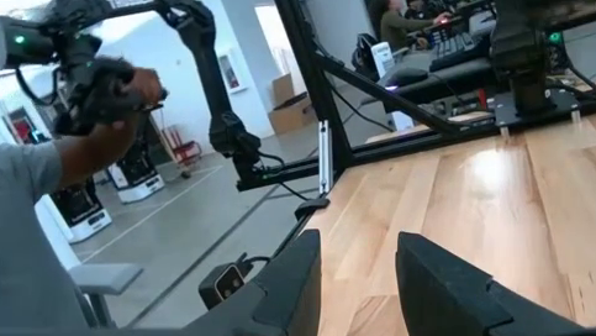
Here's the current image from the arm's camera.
Estimate how far from the lens pixel (204, 268) is.
(A) 1230.8 cm
(B) 581.6 cm
(C) 129.8 cm
(D) 274.8 cm
D
How far does the camera sit from pixel (492, 110)?
(A) 113.0 cm
(B) 75.2 cm
B
Depth estimate for pixel (579, 90), please.
(A) 36.0 cm
(B) 229.4 cm
(C) 66.7 cm
(D) 123.7 cm
C
the depth at pixel (141, 316)?
(A) 702.6 cm
(B) 145.9 cm
(C) 416.1 cm
(D) 246.4 cm
D
Figure out whether pixel (521, 271) or pixel (209, 246) is nearer the camera.
(A) pixel (209, 246)
(B) pixel (521, 271)
B
From where this photo was taken, how far away is pixel (521, 61)?
(A) 61.8 cm
(B) 40.7 cm
(C) 93.9 cm
A
What distance is there between pixel (521, 61) and pixel (209, 246)?
(A) 158.3 cm
(B) 278.9 cm
(C) 51.0 cm
(D) 89.8 cm
B
What is the true 3D distance from pixel (141, 316) to pixel (204, 268)?
(A) 47.7 cm
(B) 83.1 cm
(C) 144.9 cm
A
